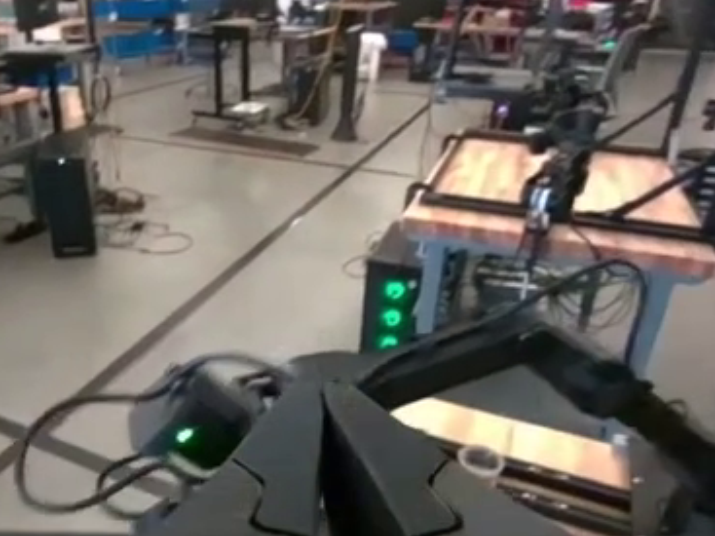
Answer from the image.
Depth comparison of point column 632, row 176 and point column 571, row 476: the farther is point column 632, row 176.
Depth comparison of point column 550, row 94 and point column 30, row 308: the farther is point column 30, row 308.
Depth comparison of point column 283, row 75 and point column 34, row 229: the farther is point column 283, row 75.
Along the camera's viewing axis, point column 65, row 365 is 8 ft out.
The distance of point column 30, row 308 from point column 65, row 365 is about 2 ft.
